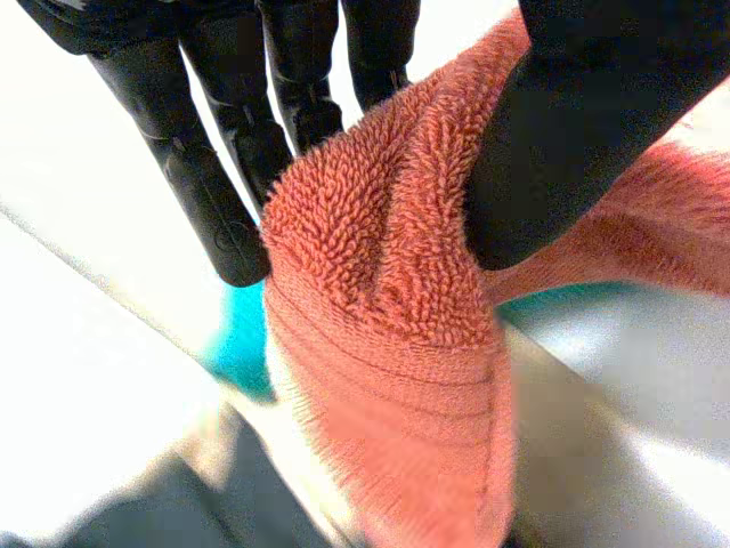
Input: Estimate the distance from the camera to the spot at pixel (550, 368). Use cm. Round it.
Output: 21 cm
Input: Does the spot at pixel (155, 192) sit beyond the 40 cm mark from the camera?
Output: yes
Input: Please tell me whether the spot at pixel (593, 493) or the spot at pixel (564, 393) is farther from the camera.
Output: the spot at pixel (564, 393)
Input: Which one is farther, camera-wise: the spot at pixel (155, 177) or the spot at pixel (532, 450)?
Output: the spot at pixel (155, 177)
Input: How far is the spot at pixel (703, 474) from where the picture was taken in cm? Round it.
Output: 15 cm
